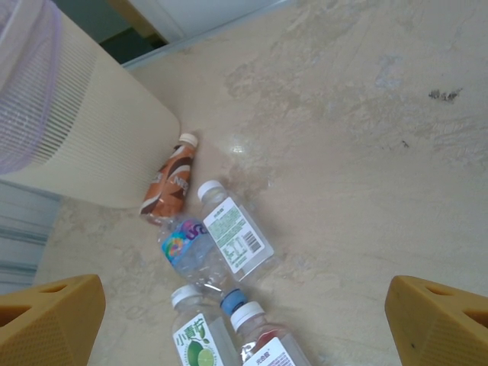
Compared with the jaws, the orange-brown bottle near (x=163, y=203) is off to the left.
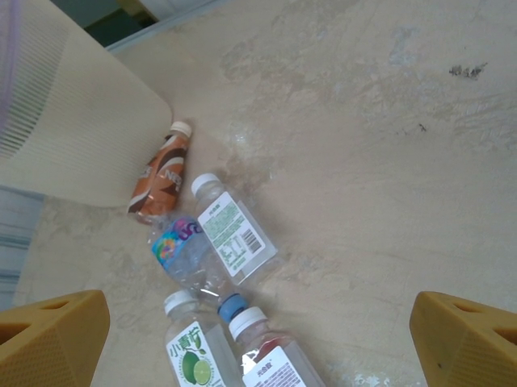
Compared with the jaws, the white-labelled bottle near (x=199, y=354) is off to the left.
